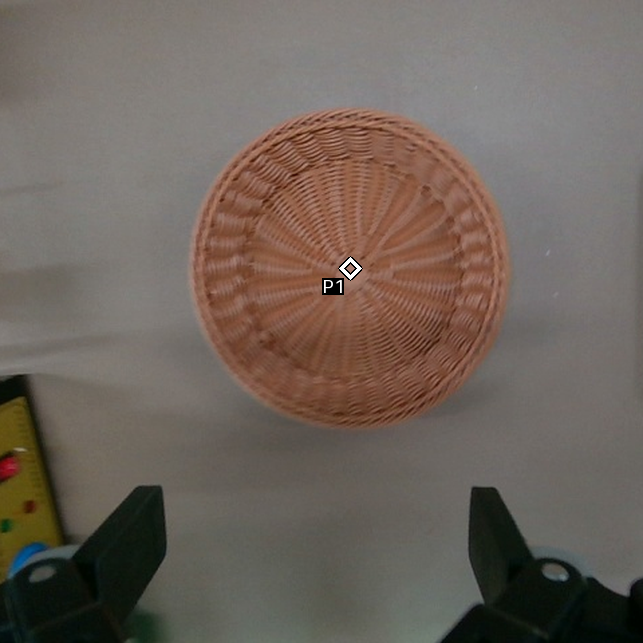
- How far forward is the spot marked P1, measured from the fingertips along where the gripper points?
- 14.5 inches.
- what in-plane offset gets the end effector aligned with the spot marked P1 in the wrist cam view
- Right: 0.2 inches / up: 2.0 inches.
